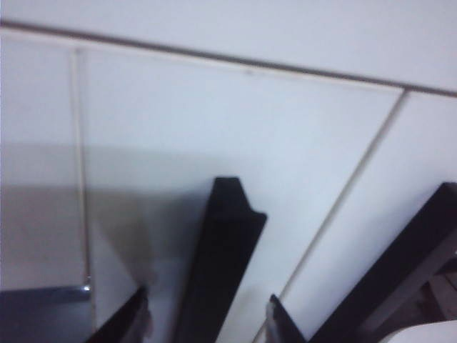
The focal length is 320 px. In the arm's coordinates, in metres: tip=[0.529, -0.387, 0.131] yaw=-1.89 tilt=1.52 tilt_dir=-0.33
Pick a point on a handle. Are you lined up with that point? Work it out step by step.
Handle: at (221, 257)
Where the gripper would land if it went straight down: (202, 302)
Gap right in the image ≈ 0.002 m
Gap up in the image ≈ -0.003 m
Image right, in the arm's axes = (cos(yaw), sin(yaw)) = (cos(-1.89), sin(-1.89)) = (-0.314, -0.949)
Image up, in the arm's axes = (-sin(yaw), cos(yaw)) = (0.949, -0.314)
Move = gap right × image right + gap up × image up = 0.002 × (-0.314, -0.949) + (-0.003) × (0.949, -0.314) = (-0.003, -0.001) m
Goal = tip + move = (0.529, -0.387) + (-0.003, -0.001) = (0.526, -0.388) m
Length of the move = √((-0.003)² + (-0.001)²) = 0.003 m
Lined up (within 0.02 m)? 0.003 < 0.02, so yes
